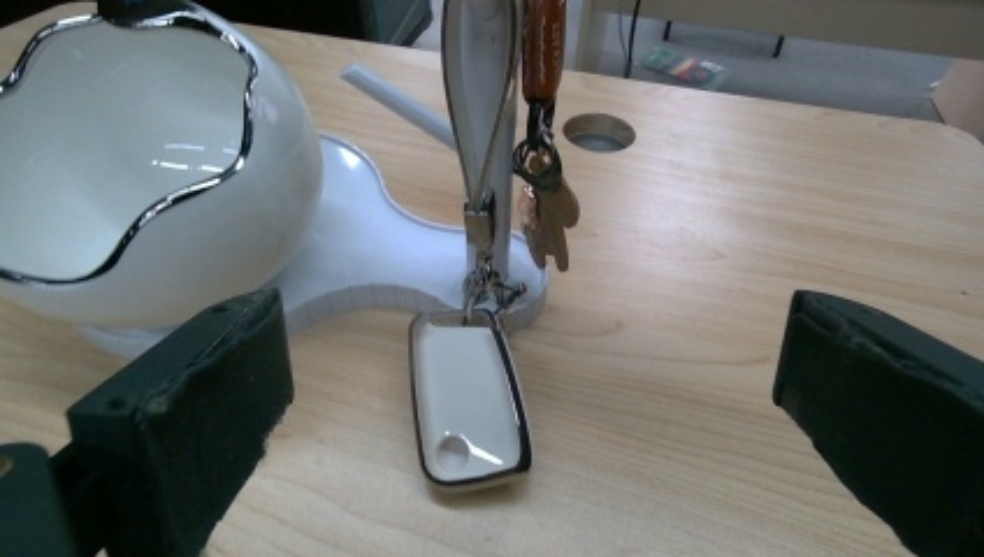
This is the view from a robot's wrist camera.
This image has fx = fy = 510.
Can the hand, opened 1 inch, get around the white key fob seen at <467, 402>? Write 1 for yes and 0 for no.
0
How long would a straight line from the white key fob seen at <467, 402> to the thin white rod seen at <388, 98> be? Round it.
5 inches
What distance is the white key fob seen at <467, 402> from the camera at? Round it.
8 inches
